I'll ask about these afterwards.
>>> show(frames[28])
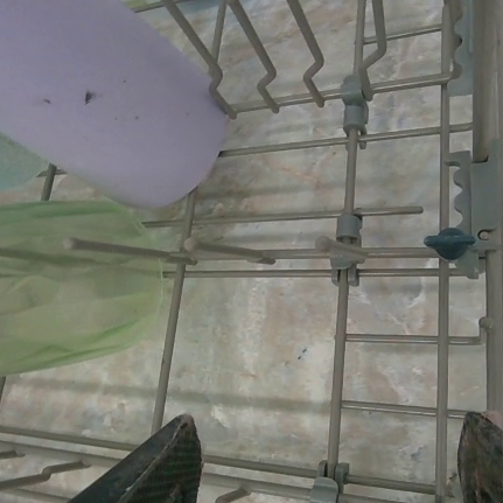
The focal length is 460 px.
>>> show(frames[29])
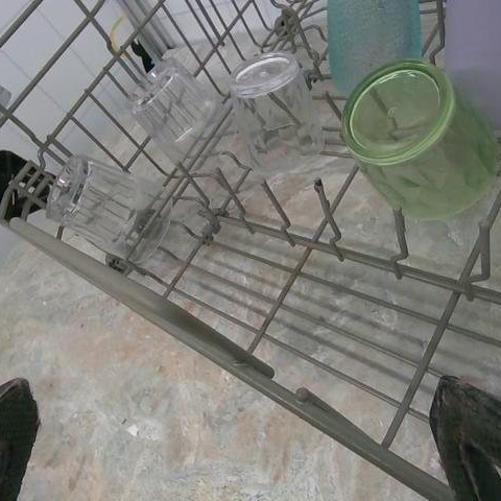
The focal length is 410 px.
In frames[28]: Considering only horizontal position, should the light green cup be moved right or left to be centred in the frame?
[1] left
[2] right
2
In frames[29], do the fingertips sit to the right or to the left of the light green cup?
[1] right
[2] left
2
